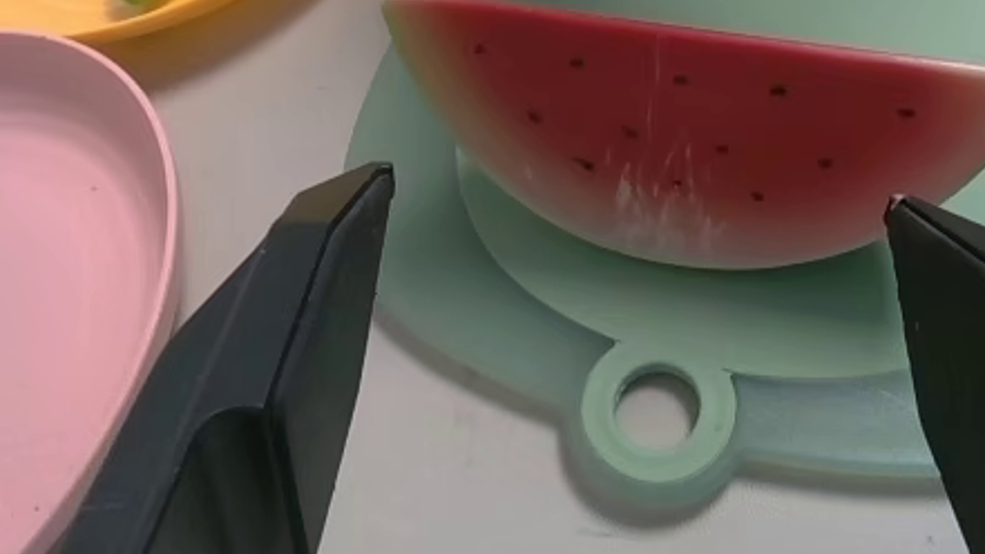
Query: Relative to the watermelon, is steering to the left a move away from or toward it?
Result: Away from.
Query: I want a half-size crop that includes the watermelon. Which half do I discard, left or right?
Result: Left.
